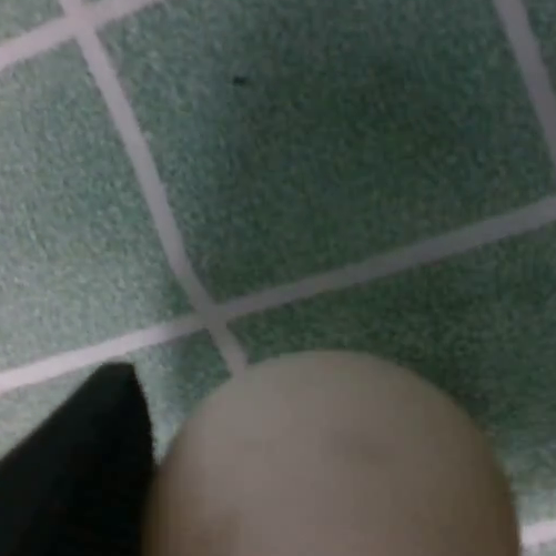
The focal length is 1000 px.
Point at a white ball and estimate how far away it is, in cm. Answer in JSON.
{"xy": [330, 479], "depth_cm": 9.3}
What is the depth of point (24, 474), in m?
0.09
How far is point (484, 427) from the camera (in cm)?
12.6
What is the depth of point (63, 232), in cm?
13.1
